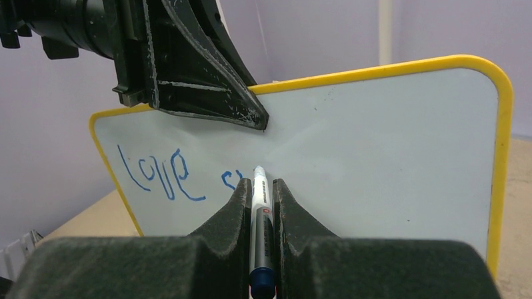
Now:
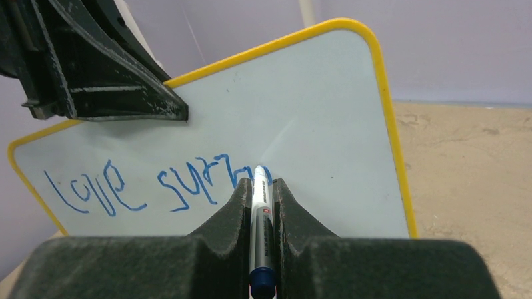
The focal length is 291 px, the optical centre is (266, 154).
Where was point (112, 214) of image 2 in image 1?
[171, 197]
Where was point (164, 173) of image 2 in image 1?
[229, 173]
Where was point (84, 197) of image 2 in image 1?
[148, 176]
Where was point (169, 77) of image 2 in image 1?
[254, 82]
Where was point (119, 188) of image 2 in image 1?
[182, 176]
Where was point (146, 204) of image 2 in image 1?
[205, 197]
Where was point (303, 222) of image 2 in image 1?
on the gripper
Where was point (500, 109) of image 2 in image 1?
out of view
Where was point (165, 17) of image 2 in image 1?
[237, 3]
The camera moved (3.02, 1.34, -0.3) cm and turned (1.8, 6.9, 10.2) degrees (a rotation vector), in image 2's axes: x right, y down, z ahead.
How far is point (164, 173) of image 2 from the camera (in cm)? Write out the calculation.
In image 1: (229, 173)
Lens distortion: small
Without the rotation = (229, 173) rotated by (-1.8, -6.9, -10.2) degrees = (198, 192)
Disparity in x = 198 - 164 = 34 px
Pixels from centre = 198 - 266 = -68 px
Depth = (focal length * move right - pixels from centre * move ahead) / disparity = (291 * 3.02 - (-68) * (-0.3)) / 34 = (878.82 - 20.4) / 34 = 858.42 / 34 = 25.2 cm
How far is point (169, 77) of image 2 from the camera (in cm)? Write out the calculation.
In image 1: (254, 82)
Lens distortion: small
Without the rotation = (254, 82) rotated by (-1.8, -6.9, -10.2) degrees = (207, 97)
Disparity in x = 207 - 169 = 38 px
Pixels from centre = 207 - 266 = -59 px
Depth = (focal length * move right - pixels from centre * move ahead) / disparity = (291 * 3.02 - (-59) * (-0.3)) / 38 = (878.82 - 17.7) / 38 = 861.12 / 38 = 22.7 cm
